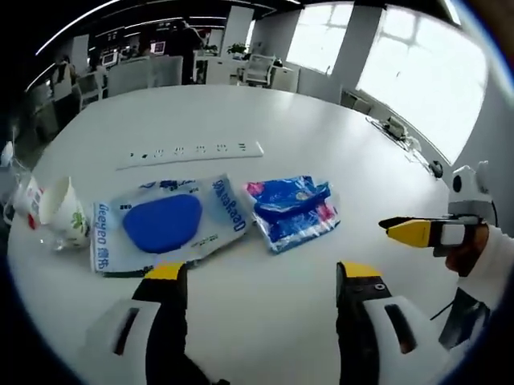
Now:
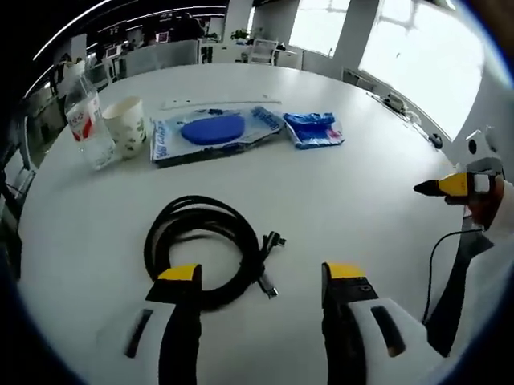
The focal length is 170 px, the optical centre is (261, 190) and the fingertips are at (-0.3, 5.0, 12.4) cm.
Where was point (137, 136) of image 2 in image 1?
[77, 234]
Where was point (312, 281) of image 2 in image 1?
out of view
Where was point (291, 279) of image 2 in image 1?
out of view
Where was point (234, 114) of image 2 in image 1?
[190, 191]
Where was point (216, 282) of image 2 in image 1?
out of view
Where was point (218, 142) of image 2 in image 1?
[167, 249]
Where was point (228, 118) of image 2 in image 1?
[181, 201]
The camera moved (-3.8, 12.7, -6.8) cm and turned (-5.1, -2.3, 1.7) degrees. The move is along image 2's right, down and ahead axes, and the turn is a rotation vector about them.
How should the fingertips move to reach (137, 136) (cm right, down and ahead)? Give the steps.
Same point in image 1: (77, 234)
Lens distortion: too large to triangulate
Depth ~ 18.6 cm
Right of the camera ~ -17.7 cm
Down from the camera ~ -7.7 cm
From the fingertips = (right, down, depth) - fingertips = (-17.7, -7.7, 18.6) - (-0.3, 5.0, 12.4) = (-17.4, -12.7, 6.2) cm
Between the fingers? no
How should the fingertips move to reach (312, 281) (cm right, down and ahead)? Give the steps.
Same point in image 1: out of view, so can't triangulate
Depth ~ 14.3 cm
Right of the camera ~ 5.0 cm
Down from the camera ~ 8.9 cm
From the fingertips = (right, down, depth) - fingertips = (5.0, 8.9, 14.3) - (-0.3, 5.0, 12.4) = (5.3, 3.9, 1.9) cm
Between the fingers? no
